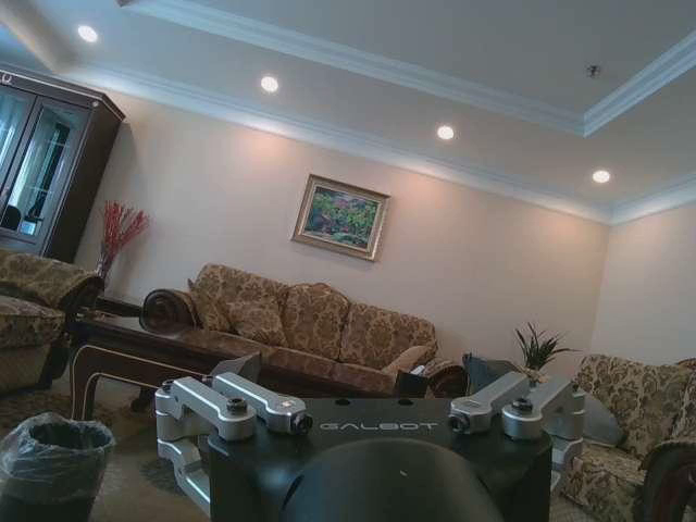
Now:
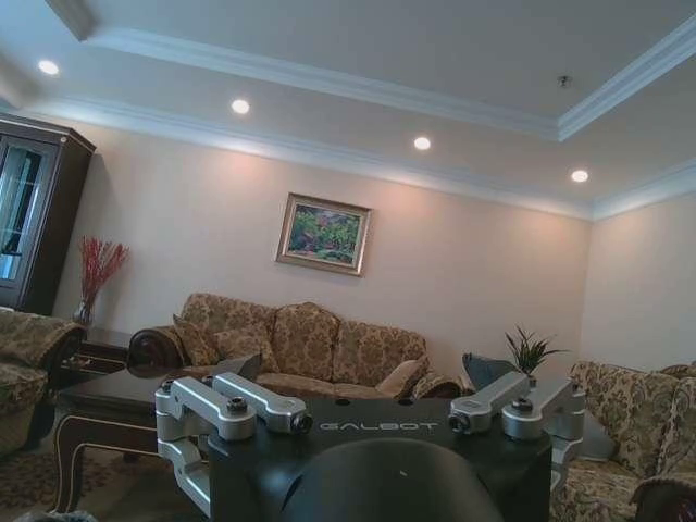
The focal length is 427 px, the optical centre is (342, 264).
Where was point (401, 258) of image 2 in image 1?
[416, 247]
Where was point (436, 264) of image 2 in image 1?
[450, 256]
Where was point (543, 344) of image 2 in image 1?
[552, 342]
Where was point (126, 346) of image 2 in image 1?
[140, 305]
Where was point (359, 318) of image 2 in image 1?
[370, 301]
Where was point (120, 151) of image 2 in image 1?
[148, 122]
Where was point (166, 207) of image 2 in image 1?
[189, 179]
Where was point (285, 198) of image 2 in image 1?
[305, 179]
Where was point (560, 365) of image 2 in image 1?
[566, 364]
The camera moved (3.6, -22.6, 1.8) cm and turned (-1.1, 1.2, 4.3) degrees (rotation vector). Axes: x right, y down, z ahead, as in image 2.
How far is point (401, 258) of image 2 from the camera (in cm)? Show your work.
In image 1: (416, 247)
Lens distortion: small
With the camera's turn undone = (416, 247) rotated by (1.1, -1.2, -4.3) degrees = (405, 234)
Disparity in y = 234 - 258 = -24 px
Pixels from centre = 234 - 264 = -30 px
Depth = (focal length * move down - pixels from centre * move ahead) / disparity = (427 * (-22.6) - (-30) * 1.8) / (-24) = (-9650.2 - (-54)) / (-24) = -9596.2 / (-24) = 399.8 cm
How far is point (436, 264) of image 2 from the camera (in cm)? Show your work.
In image 1: (450, 256)
Lens distortion: small
With the camera's turn undone = (450, 256) rotated by (1.1, -1.2, -4.3) degrees = (439, 240)
Disparity in y = 240 - 264 = -24 px
Pixels from centre = 240 - 264 = -24 px
Depth = (focal length * move down - pixels from centre * move ahead) / disparity = (427 * (-22.6) - (-24) * 1.8) / (-24) = (-9650.2 - (-43.2)) / (-24) = -9607 / (-24) = 400.3 cm
